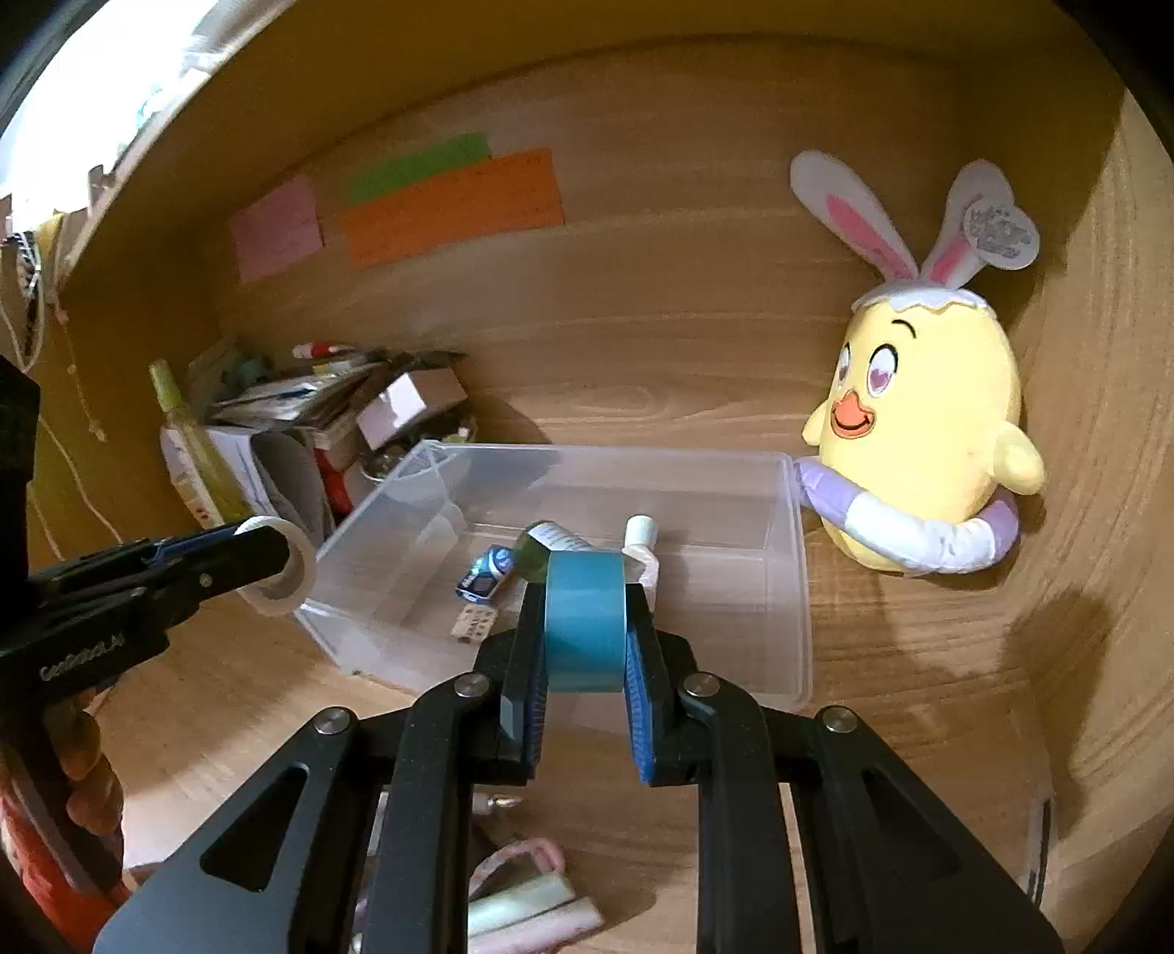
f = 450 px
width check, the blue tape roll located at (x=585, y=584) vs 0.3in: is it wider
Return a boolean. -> True
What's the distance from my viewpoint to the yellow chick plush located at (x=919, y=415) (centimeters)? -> 18.0cm
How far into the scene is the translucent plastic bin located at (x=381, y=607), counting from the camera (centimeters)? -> 27.7cm
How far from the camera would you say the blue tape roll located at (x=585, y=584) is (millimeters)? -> 107mm
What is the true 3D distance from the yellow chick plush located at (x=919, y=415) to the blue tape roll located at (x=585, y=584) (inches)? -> 7.7in
